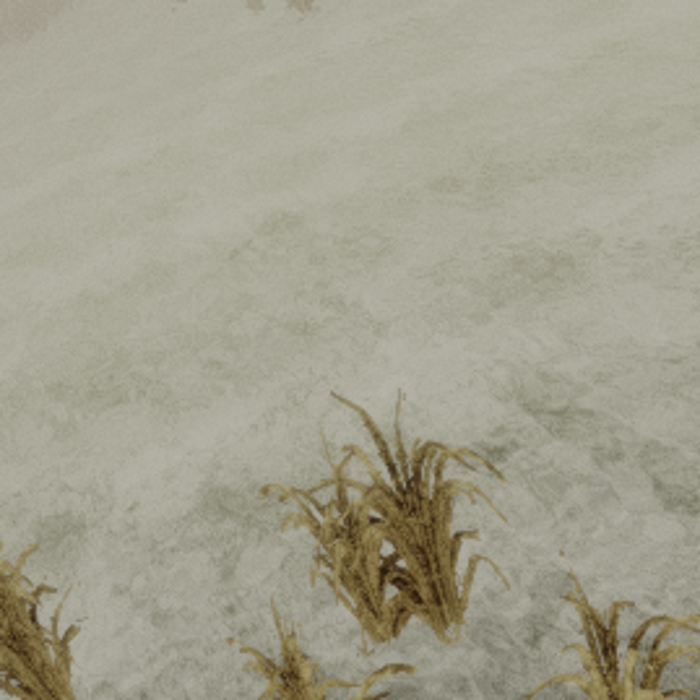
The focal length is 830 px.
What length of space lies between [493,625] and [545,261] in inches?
174

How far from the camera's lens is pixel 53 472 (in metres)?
7.91

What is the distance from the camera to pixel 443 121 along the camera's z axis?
41.6ft

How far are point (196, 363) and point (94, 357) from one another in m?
1.58

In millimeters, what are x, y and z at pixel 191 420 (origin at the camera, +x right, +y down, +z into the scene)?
(-1595, 700, 8074)

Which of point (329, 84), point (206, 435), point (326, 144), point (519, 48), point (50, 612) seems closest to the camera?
point (50, 612)

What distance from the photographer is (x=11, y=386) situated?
31.7ft

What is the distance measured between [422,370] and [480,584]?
2557 mm

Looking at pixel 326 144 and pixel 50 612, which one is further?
pixel 326 144

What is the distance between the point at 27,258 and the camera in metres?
13.1

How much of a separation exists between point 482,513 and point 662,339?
2.27 m

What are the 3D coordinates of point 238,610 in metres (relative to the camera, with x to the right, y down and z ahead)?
(-0.82, 1.88, 5.85)

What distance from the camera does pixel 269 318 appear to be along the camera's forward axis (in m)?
9.35

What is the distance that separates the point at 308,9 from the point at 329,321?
12.9 m

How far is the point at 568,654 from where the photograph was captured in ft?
16.5

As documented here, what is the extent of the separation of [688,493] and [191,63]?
17.6 meters

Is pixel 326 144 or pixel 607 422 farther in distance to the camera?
pixel 326 144

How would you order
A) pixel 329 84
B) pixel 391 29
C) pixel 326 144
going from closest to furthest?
1. pixel 326 144
2. pixel 329 84
3. pixel 391 29

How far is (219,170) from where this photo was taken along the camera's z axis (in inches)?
544

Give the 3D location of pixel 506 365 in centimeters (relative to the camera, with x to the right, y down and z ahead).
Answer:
(126, 15, 752)

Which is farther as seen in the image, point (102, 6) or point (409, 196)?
point (102, 6)

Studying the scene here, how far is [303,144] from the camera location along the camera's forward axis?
1364cm

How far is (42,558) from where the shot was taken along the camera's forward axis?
6847 millimetres
